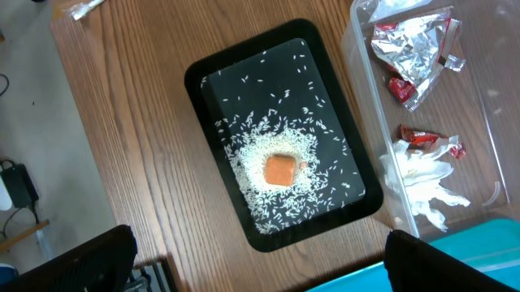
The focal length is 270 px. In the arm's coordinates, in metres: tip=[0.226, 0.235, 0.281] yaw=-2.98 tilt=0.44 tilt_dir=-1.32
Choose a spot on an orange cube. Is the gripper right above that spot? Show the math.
Orange cube: at (280, 165)
Going straight down, the gripper lands at: (268, 168)
Offset right in the image: about 0.016 m
Offset up in the image: about 0.004 m
Image right, in the arm's axes = (cos(yaw), sin(yaw)) = (cos(-2.98), sin(-2.98)) = (-0.987, -0.161)
Image up, in the arm's axes = (-sin(yaw), cos(yaw)) = (0.161, -0.987)
Move = offset right * image right + offset up * image up = 0.016 * (-0.987, -0.161) + 0.004 * (0.161, -0.987) = (-0.015, -0.007) m
Target = tip + move = (0.226, 0.235) + (-0.015, -0.007) = (0.211, 0.228) m
Length of the move = sqrt((-0.015)^2 + (-0.007)^2) = 0.017 m
Lined up (within 0.02 m)? 0.017 < 0.02, so yes
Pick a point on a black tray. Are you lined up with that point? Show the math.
Black tray: at (298, 28)
Going straight down, the gripper lands at: (268, 168)
Offset right in the image: about 0.040 m
Offset up in the image: about 0.194 m
Image right, in the arm's axes = (cos(yaw), sin(yaw)) = (cos(-2.98), sin(-2.98)) = (-0.987, -0.161)
Image up, in the arm's axes = (-sin(yaw), cos(yaw)) = (0.161, -0.987)
Move = offset right * image right + offset up * image up = 0.040 * (-0.987, -0.161) + 0.194 * (0.161, -0.987) = (-0.008, -0.198) m
Target = tip + move = (0.226, 0.235) + (-0.008, -0.198) = (0.218, 0.037) m
Length of the move = sqrt((-0.008)^2 + (-0.198)^2) = 0.198 m
Lined up (within 0.02 m)? 0.198 >= 0.02, so no
